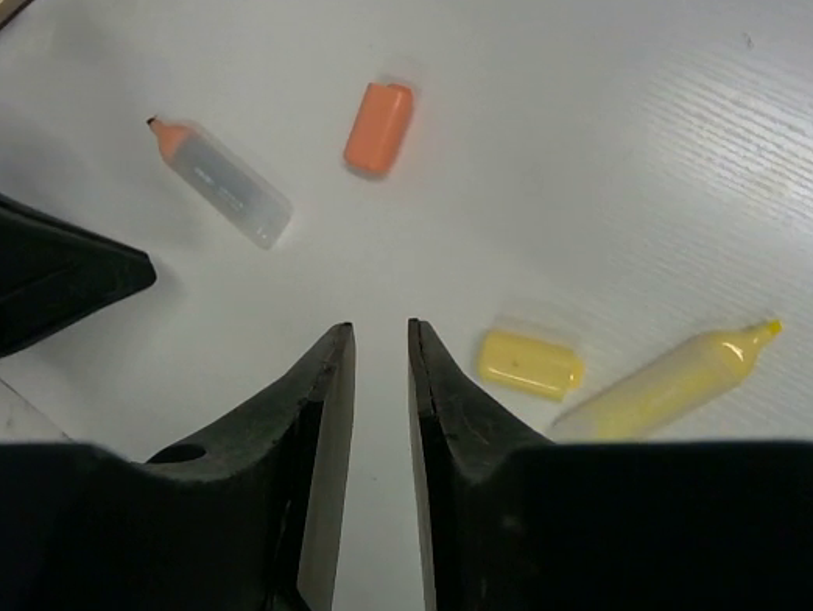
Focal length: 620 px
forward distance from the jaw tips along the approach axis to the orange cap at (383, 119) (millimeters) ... 150
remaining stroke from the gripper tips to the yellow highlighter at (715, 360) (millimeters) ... 43
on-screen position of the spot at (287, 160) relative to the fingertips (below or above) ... above
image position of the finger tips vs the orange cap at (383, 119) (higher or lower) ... lower
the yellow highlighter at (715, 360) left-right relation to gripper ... right
